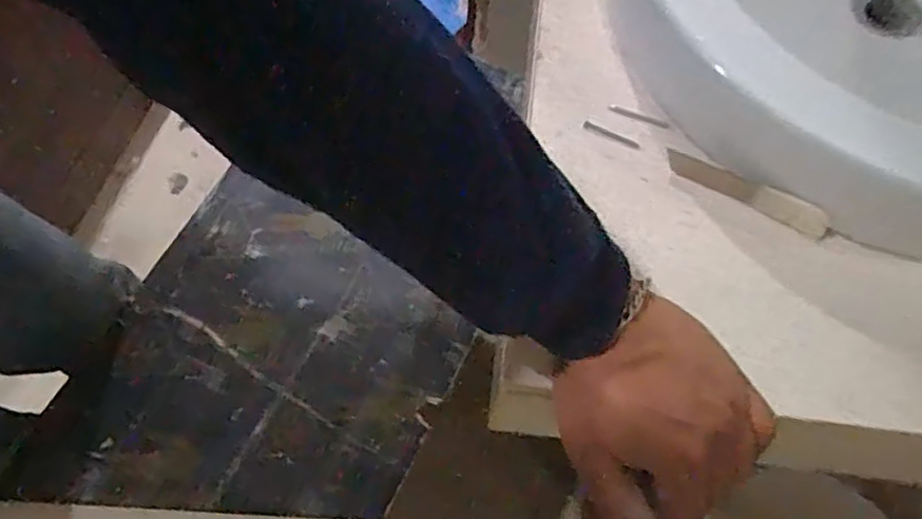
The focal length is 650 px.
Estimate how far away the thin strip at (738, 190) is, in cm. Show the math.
Edge pixels: (667, 153), (830, 230)
Physical span ~ 11.1 cm
Span in pixels = sqrt((830 - 667)**2 + (230 - 153)**2) = 180 px
Distance from the camera = focal length * physical span / span in pixels = 650 * 11.1 / 180 = 40.1 cm
